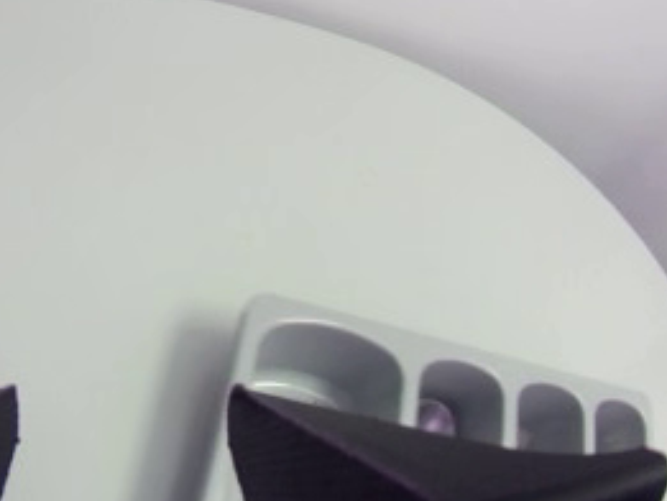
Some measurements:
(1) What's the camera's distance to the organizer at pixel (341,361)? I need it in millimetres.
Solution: 298 mm.
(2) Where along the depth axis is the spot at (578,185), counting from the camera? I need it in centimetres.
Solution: 53.0 cm.
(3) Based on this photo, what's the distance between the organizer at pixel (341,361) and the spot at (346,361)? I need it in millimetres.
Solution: 3 mm.
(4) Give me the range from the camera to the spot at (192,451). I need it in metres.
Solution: 0.277 m.
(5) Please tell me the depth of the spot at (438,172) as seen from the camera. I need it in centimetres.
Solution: 45.4 cm.
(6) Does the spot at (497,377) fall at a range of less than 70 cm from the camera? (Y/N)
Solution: Y.
